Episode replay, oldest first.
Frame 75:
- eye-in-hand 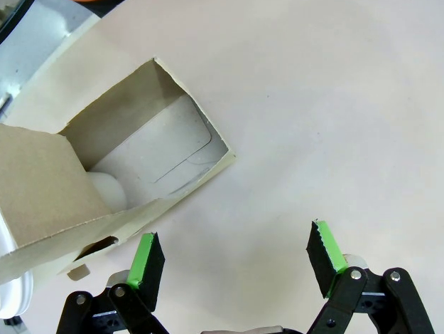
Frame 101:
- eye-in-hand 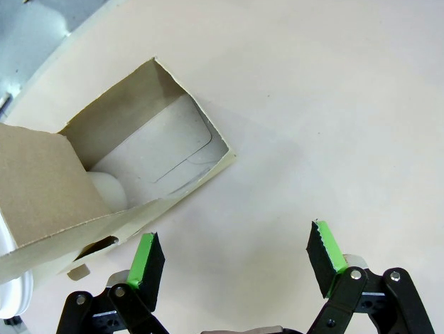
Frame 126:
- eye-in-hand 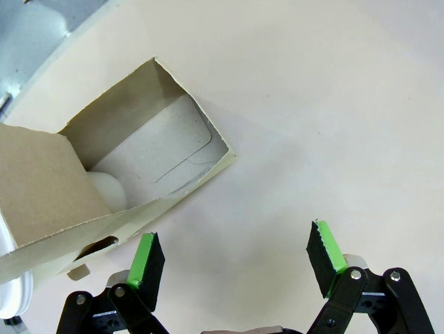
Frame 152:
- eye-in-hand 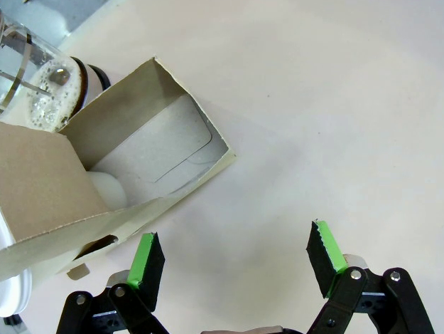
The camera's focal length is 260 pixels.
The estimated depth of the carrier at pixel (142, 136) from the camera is 25.6 cm.
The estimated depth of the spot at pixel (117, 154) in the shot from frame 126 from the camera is 25.9 cm.
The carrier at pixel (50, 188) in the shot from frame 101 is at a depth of 12.2 cm.
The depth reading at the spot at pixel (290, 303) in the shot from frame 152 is 22.3 cm.
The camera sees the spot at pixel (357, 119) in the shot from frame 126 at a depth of 22.6 cm.
